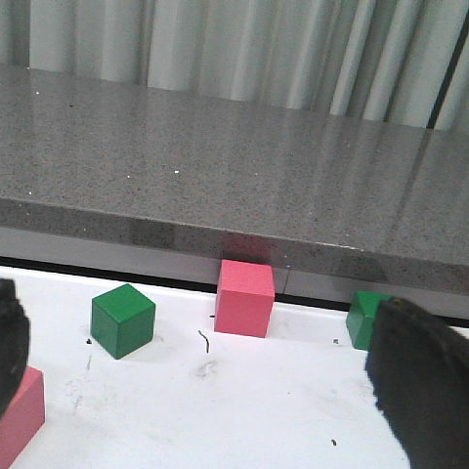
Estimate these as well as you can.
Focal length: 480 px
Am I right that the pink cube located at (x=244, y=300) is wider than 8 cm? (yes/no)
No.
